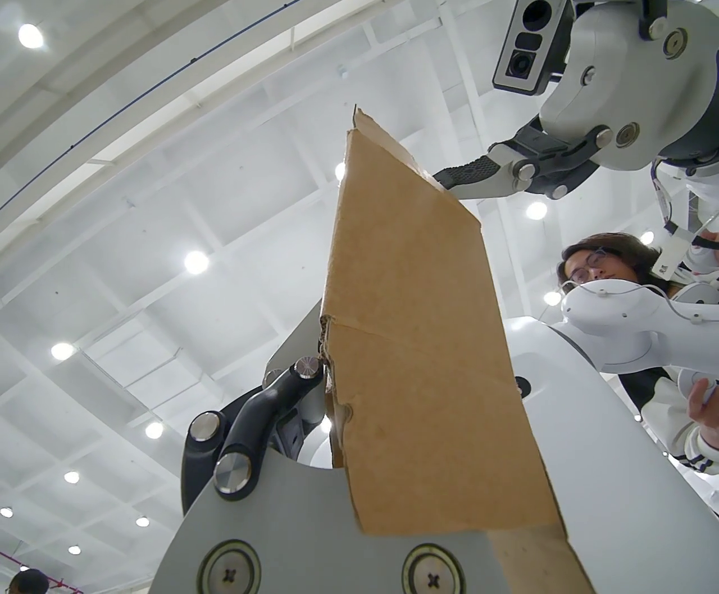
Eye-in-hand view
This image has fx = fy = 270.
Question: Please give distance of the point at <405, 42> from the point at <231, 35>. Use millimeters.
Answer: The Euclidean distance from the point at <405, 42> to the point at <231, 35> measures 1731 mm.

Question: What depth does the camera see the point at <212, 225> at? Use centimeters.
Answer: Looking through the camera, the point at <212, 225> is about 341.8 cm away.

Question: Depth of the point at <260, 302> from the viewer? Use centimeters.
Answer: From the lens, the point at <260, 302> is about 386.5 cm away.

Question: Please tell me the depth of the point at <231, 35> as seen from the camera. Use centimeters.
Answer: The point at <231, 35> sits 229.0 cm from the camera.

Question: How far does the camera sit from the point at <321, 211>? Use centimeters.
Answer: The z-distance from the camera to the point at <321, 211> is 342.7 cm.

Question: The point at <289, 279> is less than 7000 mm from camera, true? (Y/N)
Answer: Y

